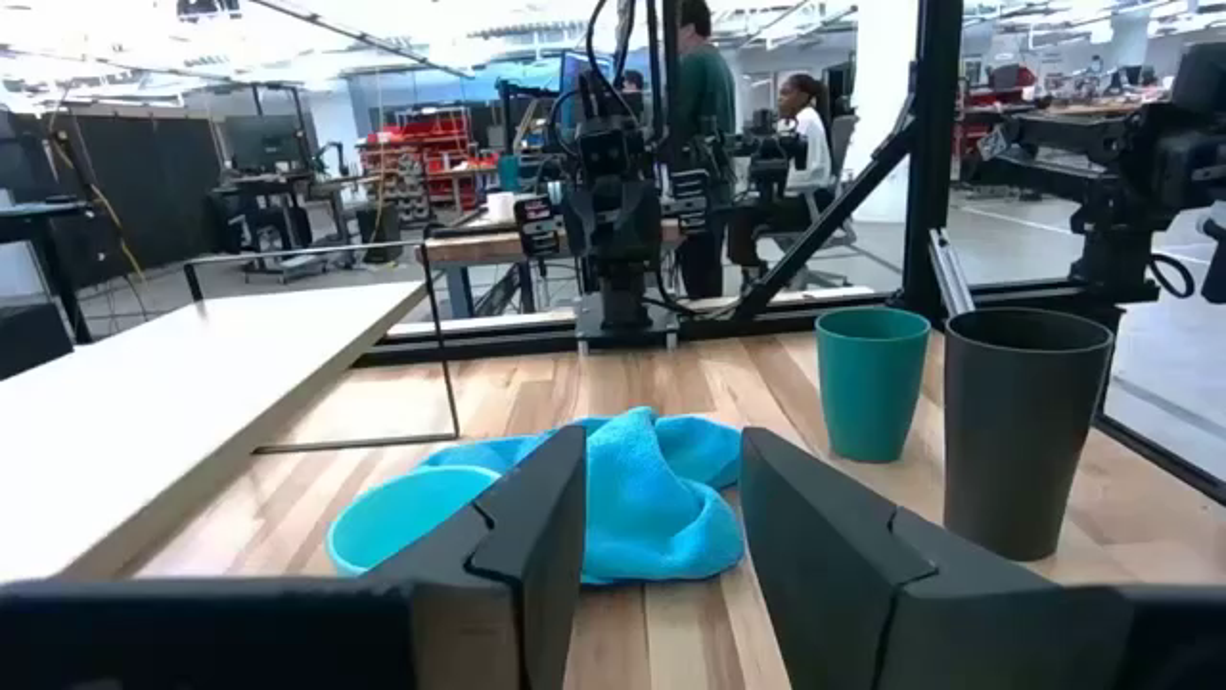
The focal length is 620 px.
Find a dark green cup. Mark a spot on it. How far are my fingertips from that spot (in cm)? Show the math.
Where the fingertips would meet: at (674, 458), depth: about 11.0 cm
Dark green cup: at (866, 413), depth: about 44.3 cm
Forward = object depth - fingertip depth = 44.3 - 11.0 = 33.3 cm
Right of the fingertips: about 16.9 cm
Down from the fingertips: about 2.6 cm
Total distance = sqrt(forward^2 + right^2 + down^2) = sqrt(33.3^2 + 16.9^2 + 2.6^2) = 37.4 cm
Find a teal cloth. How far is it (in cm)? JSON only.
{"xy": [675, 501], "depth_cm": 37.1}
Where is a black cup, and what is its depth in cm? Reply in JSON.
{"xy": [1027, 355], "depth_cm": 30.2}
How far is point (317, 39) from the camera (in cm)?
445.4
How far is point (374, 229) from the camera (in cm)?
466.4
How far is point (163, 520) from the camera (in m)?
0.21
